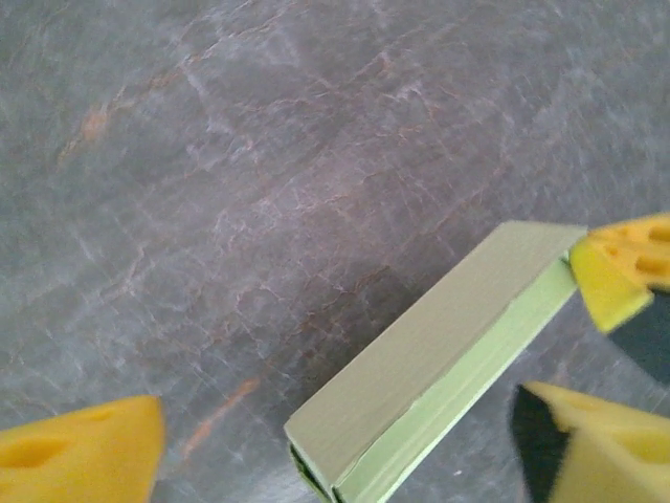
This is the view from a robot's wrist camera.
**Question:** The surface at 152,86 or the surface at 616,442: which one is farther away from the camera?
(A) the surface at 616,442
(B) the surface at 152,86
**Answer:** B

**Question:** In this picture, how far from the camera is the surface at 400,57?
(A) 0.029 m
(B) 0.137 m
(C) 0.063 m
(D) 0.301 m
**Answer:** D

**Question:** Relative to the camera, is the surface at 72,466 farther off than the surface at 463,348?
(A) No
(B) Yes
**Answer:** A

